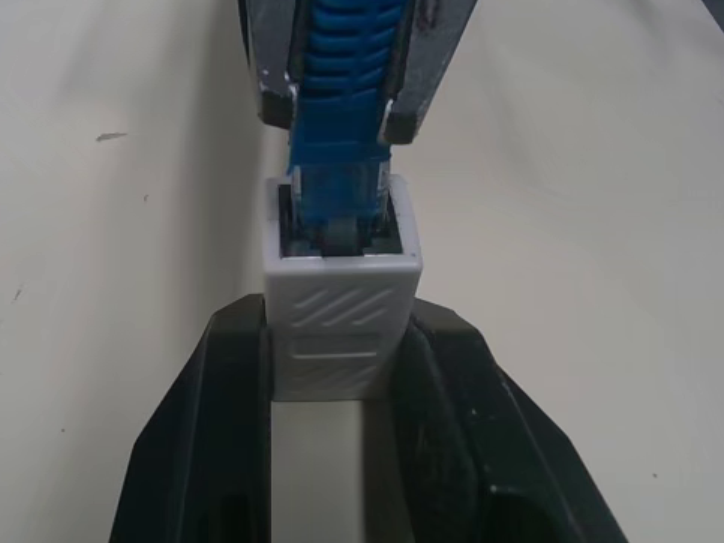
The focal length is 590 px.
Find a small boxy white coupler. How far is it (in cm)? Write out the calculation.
Position in the image: (338, 309)
Endpoints: (265, 290), (415, 286)
Size in the image = √((415 - 265)² + (290 - 286)²) = 150 px
True size ≈ 1.9 cm
Depth = focal length × true size / size in the image = 590 × 1.9 / 150 = 7.5 cm
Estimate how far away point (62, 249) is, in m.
0.119
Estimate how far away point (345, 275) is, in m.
0.074
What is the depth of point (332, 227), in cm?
7.3
